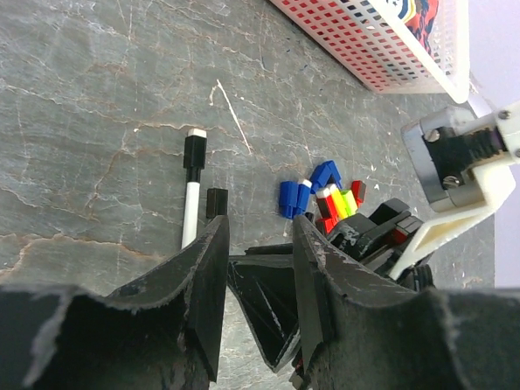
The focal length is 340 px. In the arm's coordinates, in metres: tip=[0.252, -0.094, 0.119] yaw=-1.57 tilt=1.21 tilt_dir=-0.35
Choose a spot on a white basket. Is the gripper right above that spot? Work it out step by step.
White basket: pixel (352, 22)
Going straight down, the gripper lands at: (149, 232)
Error right in the picture ≈ 0.150 m
Error up in the picture ≈ 0.193 m
Picture right, in the arm's axes = (cos(yaw), sin(yaw)) = (cos(-1.57), sin(-1.57)) = (0.001, -1.000)
Picture up, in the arm's axes = (-sin(yaw), cos(yaw)) = (1.000, 0.001)
Move = error right × picture right + error up × picture up = 0.150 × (0.001, -1.000) + 0.193 × (1.000, 0.001) = (0.193, -0.150) m
Target = tip + move = (0.252, -0.094) + (0.193, -0.150) = (0.445, -0.244) m
Distance to move = √(0.193² + (-0.150)²) = 0.244 m
Lined up (within 0.02 m)? 0.244 ≥ 0.02, so no
